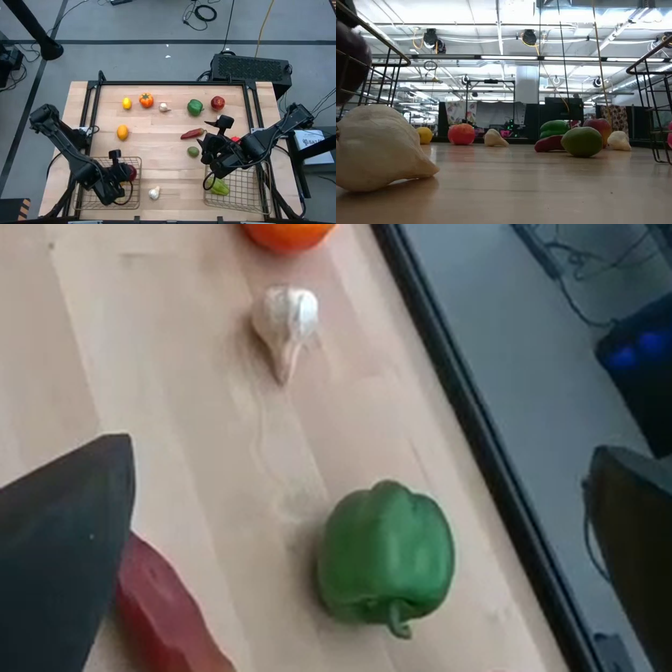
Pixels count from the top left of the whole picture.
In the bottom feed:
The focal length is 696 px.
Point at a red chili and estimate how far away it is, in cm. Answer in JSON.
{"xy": [170, 627], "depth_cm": 33.9}
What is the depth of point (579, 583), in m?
1.880
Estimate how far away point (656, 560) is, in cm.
9.1
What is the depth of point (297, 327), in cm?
48.0
